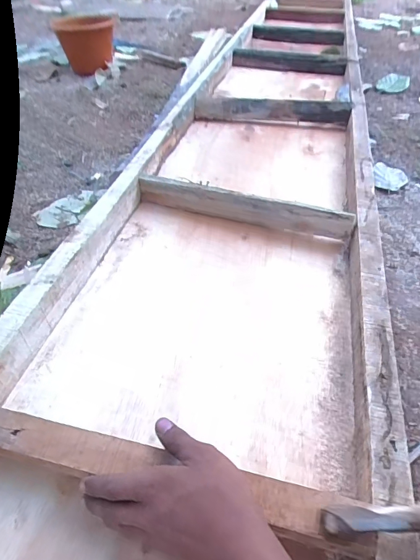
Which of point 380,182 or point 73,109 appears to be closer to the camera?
point 380,182

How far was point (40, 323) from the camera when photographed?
0.544m

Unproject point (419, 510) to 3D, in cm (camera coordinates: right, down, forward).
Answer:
(16.8, 18.5, 31.4)

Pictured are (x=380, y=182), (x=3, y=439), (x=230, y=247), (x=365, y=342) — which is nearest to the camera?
(x=3, y=439)

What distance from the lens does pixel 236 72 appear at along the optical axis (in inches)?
54.02

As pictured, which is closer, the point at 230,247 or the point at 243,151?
the point at 230,247

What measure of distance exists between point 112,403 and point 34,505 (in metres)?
0.130

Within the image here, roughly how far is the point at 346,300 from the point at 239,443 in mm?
287

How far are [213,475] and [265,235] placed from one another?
0.500 metres

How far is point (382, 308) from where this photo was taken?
53.0 cm

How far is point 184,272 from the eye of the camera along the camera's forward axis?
0.663 meters

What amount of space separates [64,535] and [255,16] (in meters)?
2.424

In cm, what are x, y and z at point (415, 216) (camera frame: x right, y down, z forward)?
(42.2, -13.0, 80.2)

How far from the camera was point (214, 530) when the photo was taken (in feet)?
0.929

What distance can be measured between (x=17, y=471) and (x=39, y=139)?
0.921m

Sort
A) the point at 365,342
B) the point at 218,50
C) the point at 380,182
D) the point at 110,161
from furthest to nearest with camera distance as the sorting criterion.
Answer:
the point at 218,50 > the point at 110,161 > the point at 380,182 > the point at 365,342

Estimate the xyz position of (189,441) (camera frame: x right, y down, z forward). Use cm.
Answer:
(-1.8, 14.5, 35.0)

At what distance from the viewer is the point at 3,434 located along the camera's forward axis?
39.2 centimetres

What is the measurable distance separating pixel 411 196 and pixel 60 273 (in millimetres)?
738

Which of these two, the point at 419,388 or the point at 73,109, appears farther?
the point at 73,109

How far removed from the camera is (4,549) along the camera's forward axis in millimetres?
376

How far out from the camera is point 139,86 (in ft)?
4.681

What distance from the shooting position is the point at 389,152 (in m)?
1.021
